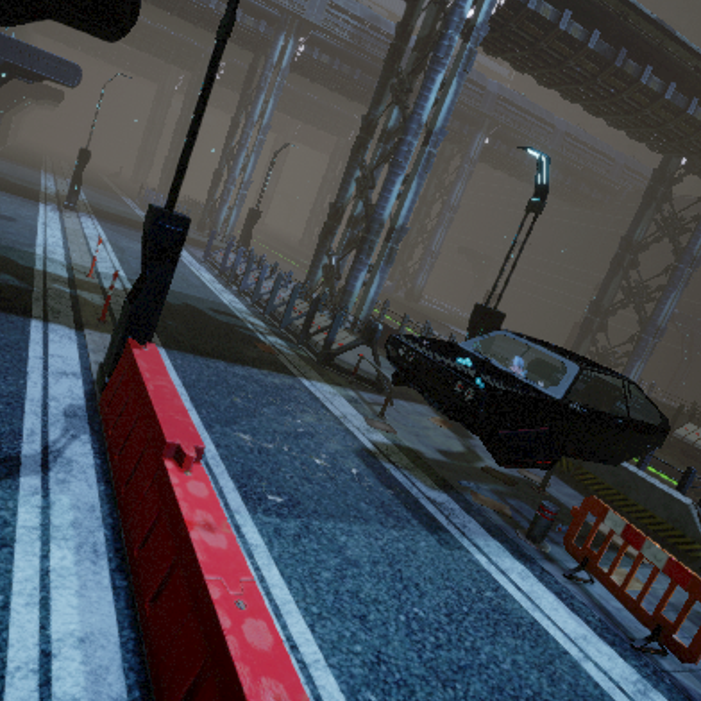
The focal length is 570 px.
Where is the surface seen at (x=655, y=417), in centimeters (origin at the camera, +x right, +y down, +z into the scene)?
(458, 100, 972)

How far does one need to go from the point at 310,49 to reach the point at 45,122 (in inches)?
2381

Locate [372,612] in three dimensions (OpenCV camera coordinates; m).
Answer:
(0.15, 2.29, 5.24)

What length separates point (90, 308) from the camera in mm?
10176

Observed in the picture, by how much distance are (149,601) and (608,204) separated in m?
45.3

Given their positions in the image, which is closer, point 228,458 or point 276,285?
point 228,458

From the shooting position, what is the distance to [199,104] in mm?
6591

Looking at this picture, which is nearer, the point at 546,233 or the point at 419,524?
the point at 419,524

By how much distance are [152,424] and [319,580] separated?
2072mm

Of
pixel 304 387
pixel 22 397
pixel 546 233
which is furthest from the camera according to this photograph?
pixel 546 233

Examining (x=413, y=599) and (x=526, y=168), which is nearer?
(x=413, y=599)

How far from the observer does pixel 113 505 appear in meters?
5.05

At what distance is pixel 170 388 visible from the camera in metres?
5.62

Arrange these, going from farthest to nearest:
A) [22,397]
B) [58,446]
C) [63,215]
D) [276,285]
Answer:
[63,215], [276,285], [22,397], [58,446]

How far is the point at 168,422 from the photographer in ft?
16.0

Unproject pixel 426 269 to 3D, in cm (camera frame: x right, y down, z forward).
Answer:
(461, -528, 3759)

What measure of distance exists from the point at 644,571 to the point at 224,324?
8968 mm

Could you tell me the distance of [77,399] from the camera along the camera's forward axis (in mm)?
6667

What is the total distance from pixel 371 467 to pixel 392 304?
28.1 metres

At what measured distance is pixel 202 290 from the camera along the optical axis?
52.5 ft

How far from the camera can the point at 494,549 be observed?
752cm

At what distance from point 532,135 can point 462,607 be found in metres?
36.2

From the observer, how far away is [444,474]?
9.37 m
